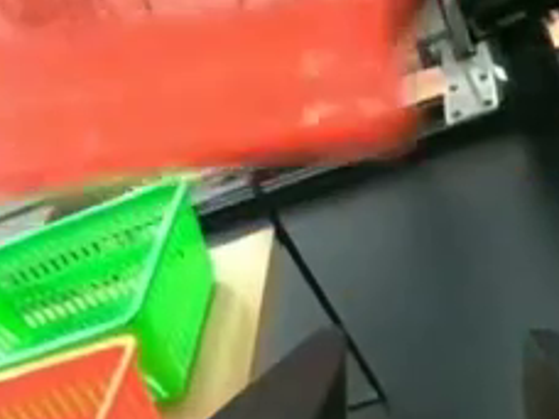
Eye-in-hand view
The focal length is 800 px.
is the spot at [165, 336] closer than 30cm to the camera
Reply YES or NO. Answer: NO
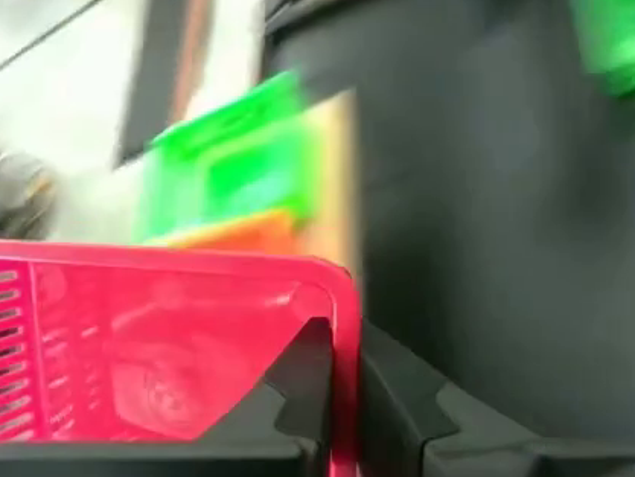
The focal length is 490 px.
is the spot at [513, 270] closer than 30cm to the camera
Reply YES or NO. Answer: NO
